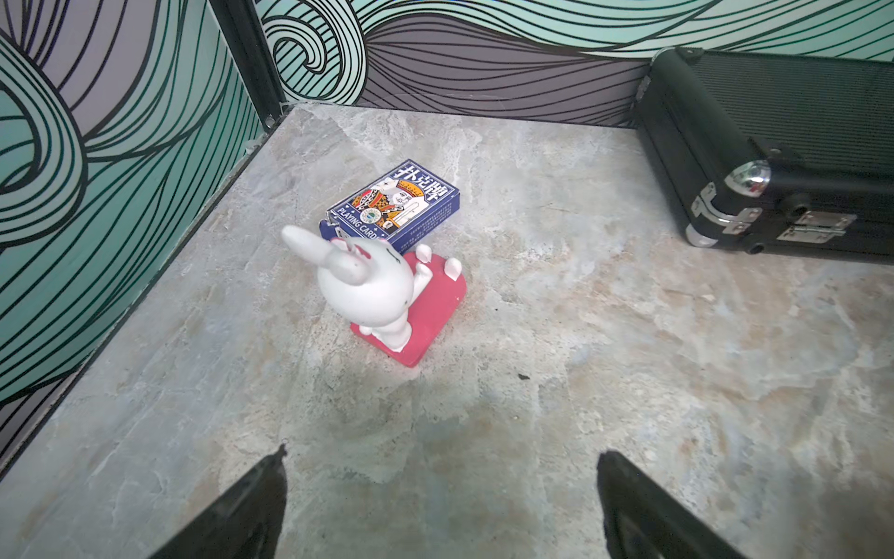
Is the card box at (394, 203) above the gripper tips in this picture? Yes
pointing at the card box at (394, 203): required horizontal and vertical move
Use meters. Left 0.037 m, up 0.029 m
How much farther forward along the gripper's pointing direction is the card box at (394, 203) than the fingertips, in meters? 0.192 m
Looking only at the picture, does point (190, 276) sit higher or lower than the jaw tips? Higher
